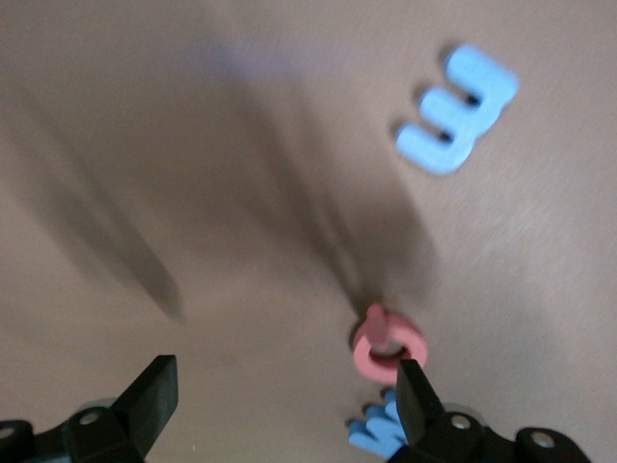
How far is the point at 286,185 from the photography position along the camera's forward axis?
0.145m

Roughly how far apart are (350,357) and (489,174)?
0.101 m

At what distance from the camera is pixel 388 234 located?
149 millimetres

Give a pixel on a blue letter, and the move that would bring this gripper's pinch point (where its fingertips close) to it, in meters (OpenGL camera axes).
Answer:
(379, 430), offset (0.044, -0.035, -0.021)

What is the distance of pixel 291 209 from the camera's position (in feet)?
0.487

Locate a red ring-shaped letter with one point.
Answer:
(388, 345)

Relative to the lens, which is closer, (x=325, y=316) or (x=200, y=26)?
(x=200, y=26)

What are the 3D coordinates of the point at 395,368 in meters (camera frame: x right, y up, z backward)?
(0.038, -0.060, -0.168)

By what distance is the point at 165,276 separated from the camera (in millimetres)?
168

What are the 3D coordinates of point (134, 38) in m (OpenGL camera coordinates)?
(-0.061, 0.068, -0.128)

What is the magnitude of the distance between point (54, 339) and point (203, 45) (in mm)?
166

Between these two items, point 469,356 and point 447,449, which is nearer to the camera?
point 447,449

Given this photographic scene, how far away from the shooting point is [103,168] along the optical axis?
0.490ft

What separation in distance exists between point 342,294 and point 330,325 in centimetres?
1.8

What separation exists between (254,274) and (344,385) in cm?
7.4

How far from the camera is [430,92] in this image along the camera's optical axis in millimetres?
123

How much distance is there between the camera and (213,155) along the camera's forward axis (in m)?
0.143

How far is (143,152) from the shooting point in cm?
14.5

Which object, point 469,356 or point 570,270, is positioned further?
point 469,356
